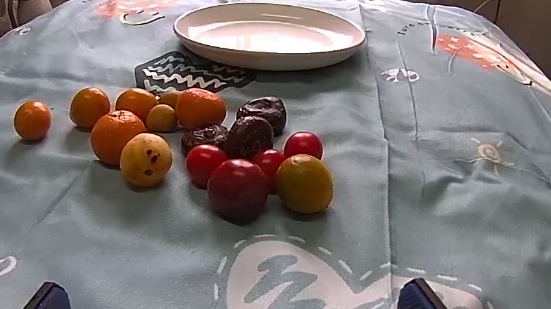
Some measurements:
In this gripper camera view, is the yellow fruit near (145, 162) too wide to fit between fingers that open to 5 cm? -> No.
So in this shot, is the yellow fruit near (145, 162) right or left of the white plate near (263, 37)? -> Left.
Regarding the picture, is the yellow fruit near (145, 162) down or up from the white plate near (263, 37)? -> Down.
